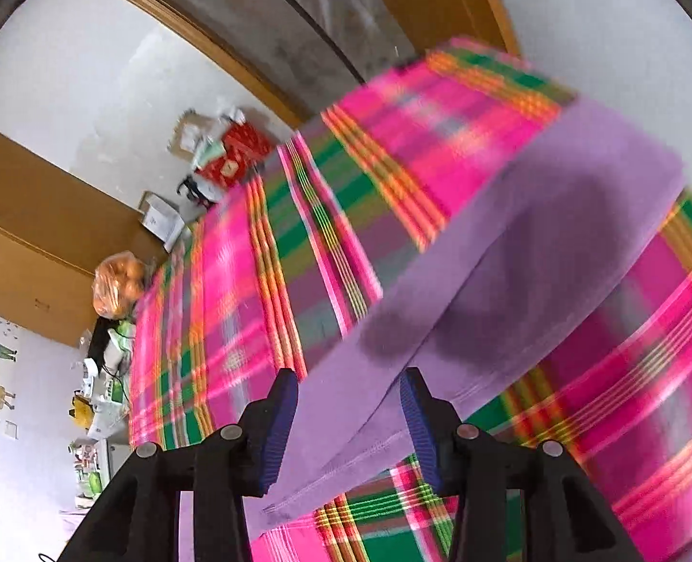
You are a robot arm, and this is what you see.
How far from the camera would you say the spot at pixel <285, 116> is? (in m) Approx. 1.256 meters.
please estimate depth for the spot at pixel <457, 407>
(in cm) Approx. 12.3 centimeters.
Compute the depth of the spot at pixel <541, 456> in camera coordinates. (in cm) Approx. 5.5 centimeters.
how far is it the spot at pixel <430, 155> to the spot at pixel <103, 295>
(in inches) Approx. 46.1 inches.
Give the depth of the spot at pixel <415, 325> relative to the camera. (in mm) Approx. 152 millimeters.
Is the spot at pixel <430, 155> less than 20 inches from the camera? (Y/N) Y.
